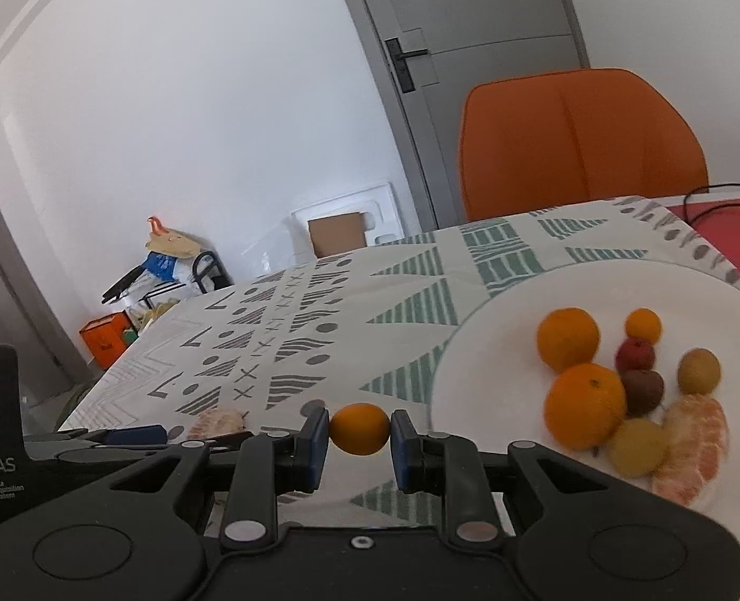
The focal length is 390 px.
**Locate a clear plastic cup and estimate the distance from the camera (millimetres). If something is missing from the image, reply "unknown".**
unknown

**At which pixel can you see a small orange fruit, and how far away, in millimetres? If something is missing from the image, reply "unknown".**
<359, 430>, 125mm

